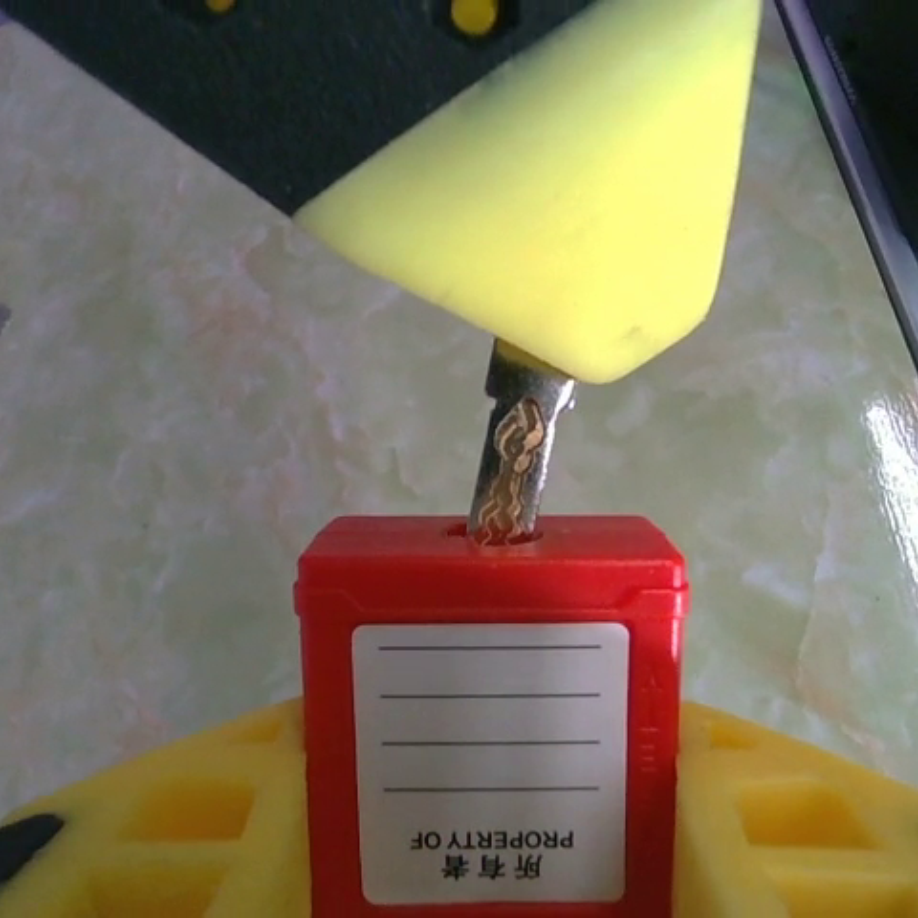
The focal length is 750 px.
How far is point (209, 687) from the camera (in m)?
0.325
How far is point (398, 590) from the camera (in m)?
0.072
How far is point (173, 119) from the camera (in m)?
0.049
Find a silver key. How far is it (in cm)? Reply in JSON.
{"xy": [530, 393], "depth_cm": 7.9}
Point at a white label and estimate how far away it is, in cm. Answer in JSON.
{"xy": [488, 725], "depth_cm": 7.3}
